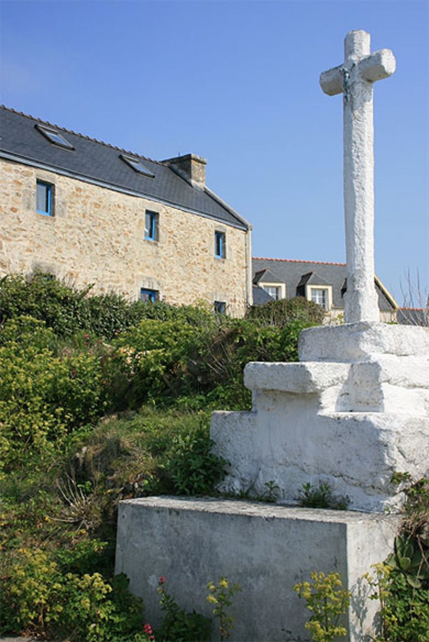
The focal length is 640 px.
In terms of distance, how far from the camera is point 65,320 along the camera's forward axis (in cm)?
1543

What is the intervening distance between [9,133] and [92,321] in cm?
583

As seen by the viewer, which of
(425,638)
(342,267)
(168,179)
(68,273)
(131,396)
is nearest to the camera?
(425,638)

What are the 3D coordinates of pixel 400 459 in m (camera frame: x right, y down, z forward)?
(1.21, 0.90, 4.14)

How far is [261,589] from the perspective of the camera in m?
3.89

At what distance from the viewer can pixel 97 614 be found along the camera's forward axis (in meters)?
4.11

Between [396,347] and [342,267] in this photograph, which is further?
[342,267]

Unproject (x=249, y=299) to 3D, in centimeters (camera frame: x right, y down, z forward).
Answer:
(128, -80, 2364)

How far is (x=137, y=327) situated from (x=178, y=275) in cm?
1160

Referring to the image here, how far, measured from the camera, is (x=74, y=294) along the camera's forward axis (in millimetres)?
15969

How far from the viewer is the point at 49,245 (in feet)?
55.9

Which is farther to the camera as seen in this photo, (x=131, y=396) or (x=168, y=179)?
(x=168, y=179)

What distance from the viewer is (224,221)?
75.1ft

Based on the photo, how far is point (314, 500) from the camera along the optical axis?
170 inches

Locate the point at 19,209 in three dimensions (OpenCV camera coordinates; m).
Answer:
(-4.98, -2.85, 16.27)

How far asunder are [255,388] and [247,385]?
0.08 meters

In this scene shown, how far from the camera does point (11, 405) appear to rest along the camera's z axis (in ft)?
24.7

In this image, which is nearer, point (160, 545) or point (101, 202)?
point (160, 545)

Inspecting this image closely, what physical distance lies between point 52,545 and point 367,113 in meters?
4.20

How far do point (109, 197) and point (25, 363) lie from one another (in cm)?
1147

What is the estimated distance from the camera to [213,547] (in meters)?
4.13

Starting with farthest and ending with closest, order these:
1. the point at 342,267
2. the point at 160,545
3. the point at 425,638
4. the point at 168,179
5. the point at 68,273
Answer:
the point at 342,267, the point at 168,179, the point at 68,273, the point at 160,545, the point at 425,638

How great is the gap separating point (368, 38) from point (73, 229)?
1371 centimetres
